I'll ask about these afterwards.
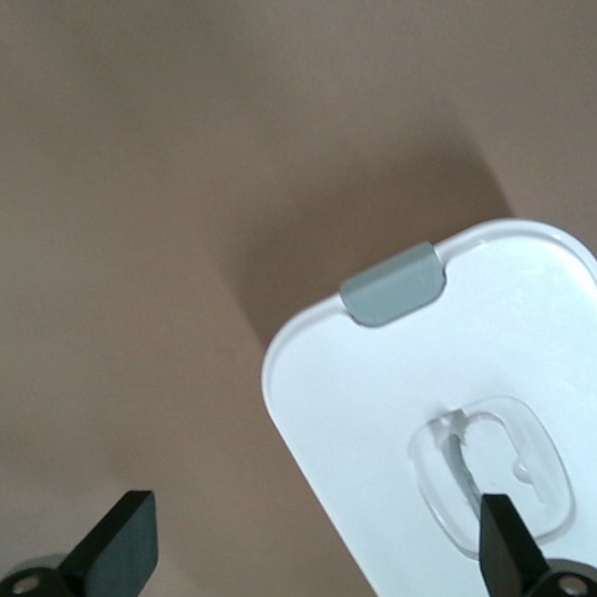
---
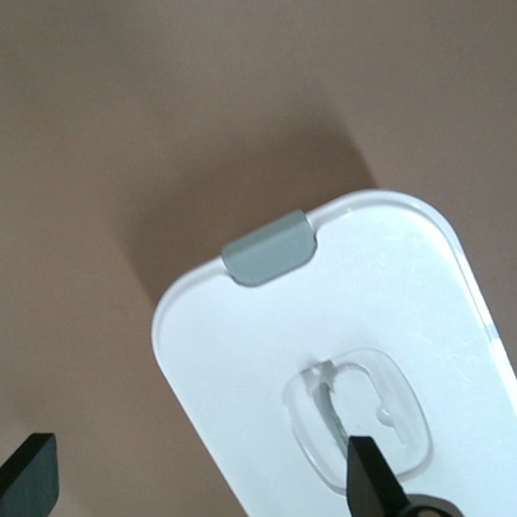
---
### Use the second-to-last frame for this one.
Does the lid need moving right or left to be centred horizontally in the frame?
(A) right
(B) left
B

